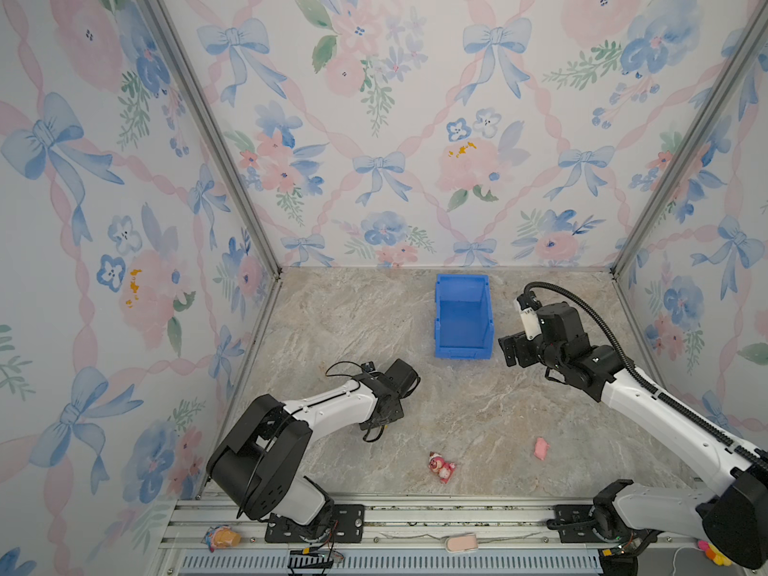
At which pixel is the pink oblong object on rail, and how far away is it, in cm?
(462, 543), 71.3 cm
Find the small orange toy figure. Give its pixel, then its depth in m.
(222, 536), 0.714 m
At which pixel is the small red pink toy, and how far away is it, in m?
(445, 469), 0.795 m
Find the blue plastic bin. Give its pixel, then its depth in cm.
(457, 296), 110.9 cm
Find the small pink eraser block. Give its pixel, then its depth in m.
(541, 447), 0.837 m
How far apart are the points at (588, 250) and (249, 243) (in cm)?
109.1
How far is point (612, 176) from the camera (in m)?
0.995
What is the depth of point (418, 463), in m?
0.834
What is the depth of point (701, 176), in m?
0.893
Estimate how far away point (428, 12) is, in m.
0.729
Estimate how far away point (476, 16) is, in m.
0.732
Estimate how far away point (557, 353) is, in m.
0.637
